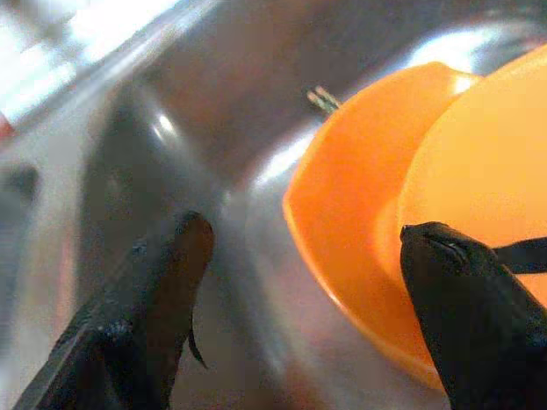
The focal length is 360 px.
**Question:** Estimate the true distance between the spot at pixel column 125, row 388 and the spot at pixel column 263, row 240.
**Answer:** 22.9 cm

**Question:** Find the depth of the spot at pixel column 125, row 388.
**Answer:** 6.2 cm

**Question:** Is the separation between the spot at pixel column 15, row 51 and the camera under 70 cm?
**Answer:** Yes

